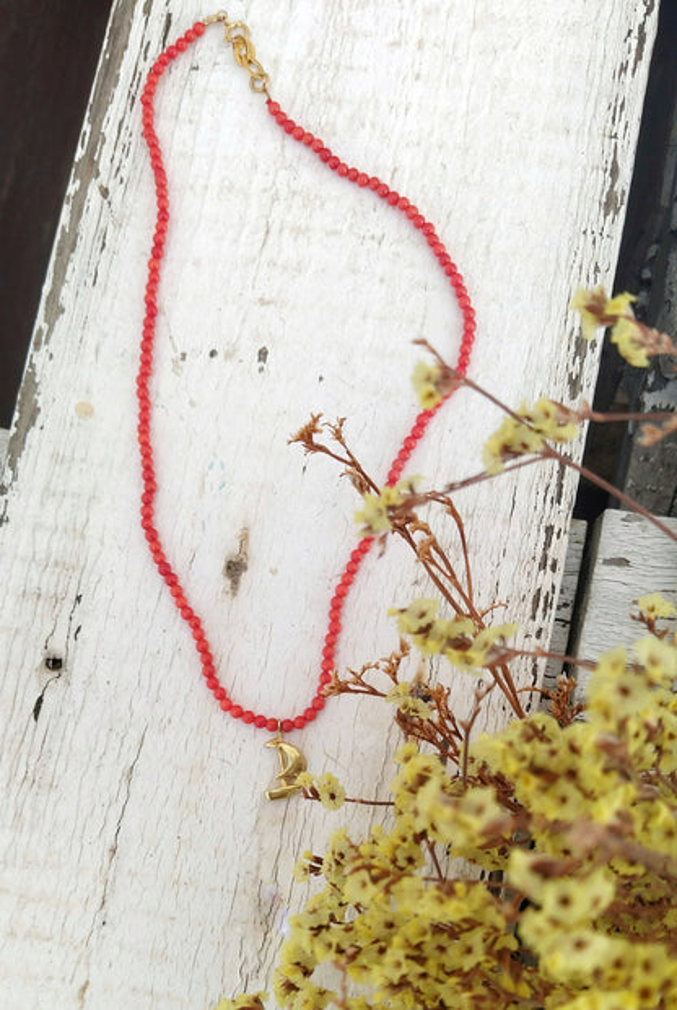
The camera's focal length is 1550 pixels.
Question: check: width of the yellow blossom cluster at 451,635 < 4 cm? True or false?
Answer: True.

